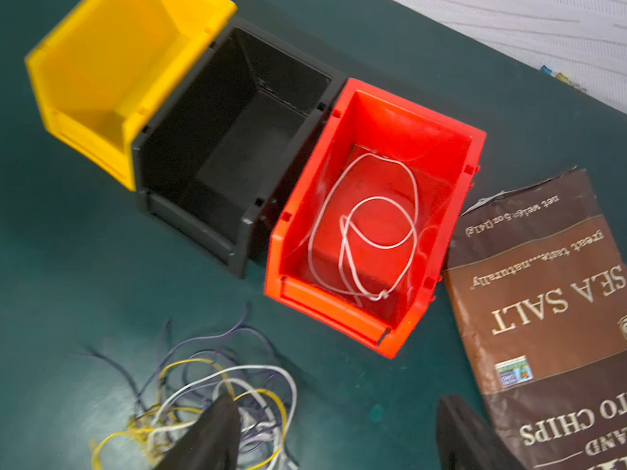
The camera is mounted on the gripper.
Which direction, left or right, aligns the end effector with the red bin at [381, 129]? Reply in plain English.

I'm going with right.

how far forward must the claw go to be level with the red bin at [381, 129]
Use centimetres. Reply in plain English.

About 23.6 cm, forward only.

Quick check: fingertips to the yellow bin at [116, 56], along the approach axis, how far (centimetres)? Reply in plain English.

About 28.4 cm, forward only.

left shift needed to align gripper with the black bin at [221, 150]? Reply YES or NO.

YES

